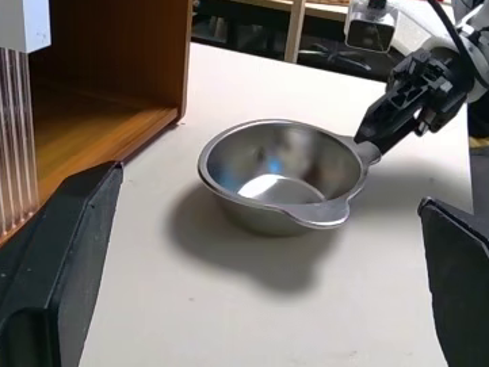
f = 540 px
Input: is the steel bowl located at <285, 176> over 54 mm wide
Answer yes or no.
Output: yes
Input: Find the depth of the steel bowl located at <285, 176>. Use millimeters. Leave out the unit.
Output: 446
